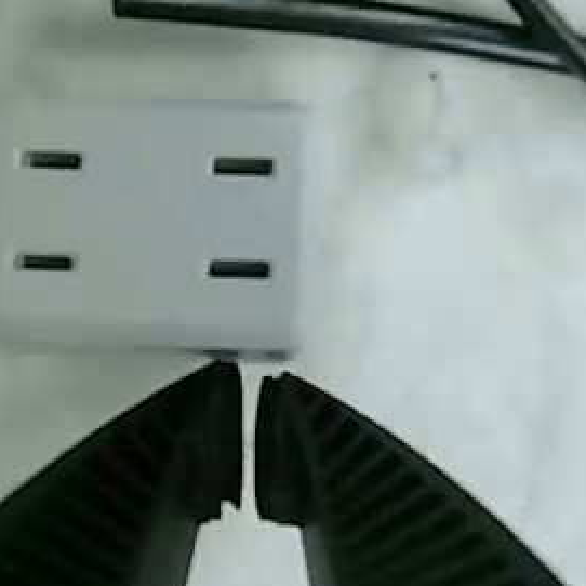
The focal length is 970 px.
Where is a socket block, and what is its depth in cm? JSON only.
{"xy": [107, 247], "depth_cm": 12.4}
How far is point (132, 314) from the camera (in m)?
0.124
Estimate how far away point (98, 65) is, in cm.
13.0
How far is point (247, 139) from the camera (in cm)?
12.4
